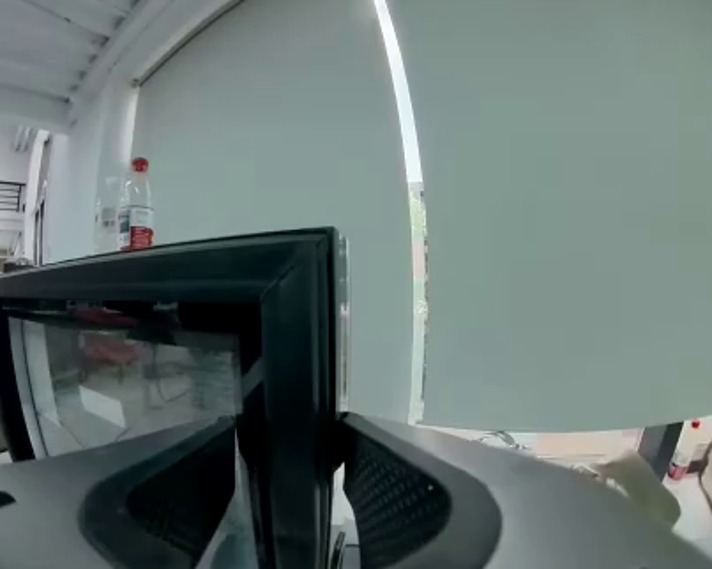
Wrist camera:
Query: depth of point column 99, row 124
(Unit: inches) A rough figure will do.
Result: 45 in
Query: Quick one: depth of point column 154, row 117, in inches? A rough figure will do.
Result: 47 in
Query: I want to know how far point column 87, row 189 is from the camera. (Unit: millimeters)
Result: 1203 mm
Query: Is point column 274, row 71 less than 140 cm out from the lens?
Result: yes
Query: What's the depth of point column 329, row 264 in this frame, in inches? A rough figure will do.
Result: 3 in
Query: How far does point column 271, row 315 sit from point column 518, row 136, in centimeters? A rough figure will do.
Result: 85 cm
